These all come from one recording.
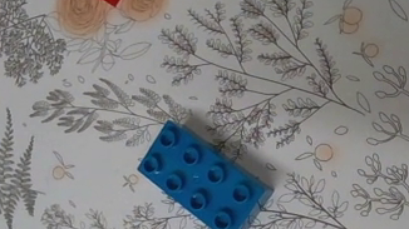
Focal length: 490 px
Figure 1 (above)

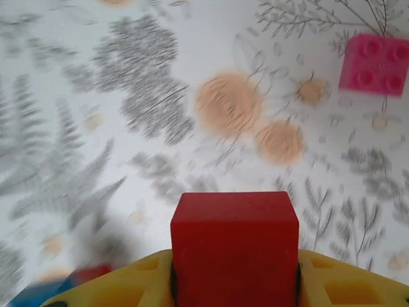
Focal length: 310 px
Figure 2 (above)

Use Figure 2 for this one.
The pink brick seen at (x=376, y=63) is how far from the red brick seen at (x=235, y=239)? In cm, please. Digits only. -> 14
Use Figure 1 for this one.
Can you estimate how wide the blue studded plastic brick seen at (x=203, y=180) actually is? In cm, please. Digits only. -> 3
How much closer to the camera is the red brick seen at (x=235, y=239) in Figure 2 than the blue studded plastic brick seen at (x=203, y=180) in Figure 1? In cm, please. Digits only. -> 17
